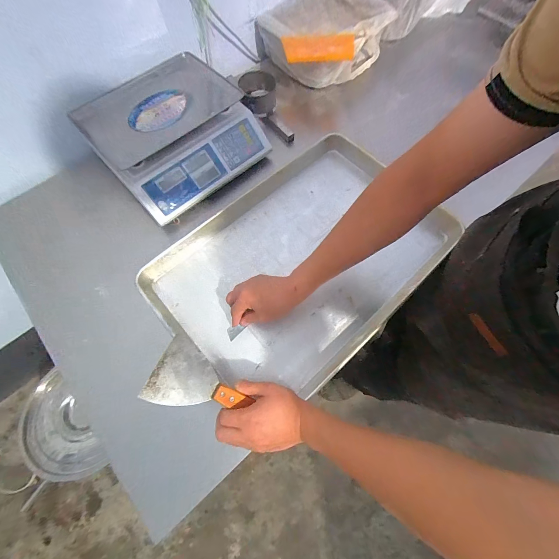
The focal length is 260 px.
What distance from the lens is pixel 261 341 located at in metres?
0.526

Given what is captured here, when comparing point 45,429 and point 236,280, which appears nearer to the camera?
point 236,280

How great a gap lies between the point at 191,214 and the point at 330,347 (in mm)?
434

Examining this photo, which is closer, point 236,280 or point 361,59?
point 236,280

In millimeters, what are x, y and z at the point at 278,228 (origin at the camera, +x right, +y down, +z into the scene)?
(-2, -117, 615)

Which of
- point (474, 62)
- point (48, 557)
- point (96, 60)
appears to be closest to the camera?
point (96, 60)

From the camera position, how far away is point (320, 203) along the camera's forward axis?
64.4 cm

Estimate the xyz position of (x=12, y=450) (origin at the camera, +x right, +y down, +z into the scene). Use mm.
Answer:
(-1173, 752, 1163)

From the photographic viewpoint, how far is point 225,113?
0.601 meters

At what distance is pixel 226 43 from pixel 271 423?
987 millimetres

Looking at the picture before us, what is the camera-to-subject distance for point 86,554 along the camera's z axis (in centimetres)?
102.4

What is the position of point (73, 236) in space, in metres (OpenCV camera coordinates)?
(-0.460, -0.096, 0.589)

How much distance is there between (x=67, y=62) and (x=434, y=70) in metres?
1.045

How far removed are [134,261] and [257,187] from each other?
1.100 ft

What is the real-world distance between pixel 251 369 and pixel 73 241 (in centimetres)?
48.6

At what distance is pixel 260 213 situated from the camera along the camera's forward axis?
0.633 meters

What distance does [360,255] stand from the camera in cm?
43.3

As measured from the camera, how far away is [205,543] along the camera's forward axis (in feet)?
3.371

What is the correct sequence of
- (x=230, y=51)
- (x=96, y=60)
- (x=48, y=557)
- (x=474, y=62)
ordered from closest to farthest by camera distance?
(x=96, y=60)
(x=230, y=51)
(x=474, y=62)
(x=48, y=557)

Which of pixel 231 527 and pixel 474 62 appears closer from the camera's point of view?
pixel 474 62

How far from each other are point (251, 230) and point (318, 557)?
1291 mm

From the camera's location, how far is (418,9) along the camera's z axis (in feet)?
2.649

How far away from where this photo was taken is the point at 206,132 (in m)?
0.591
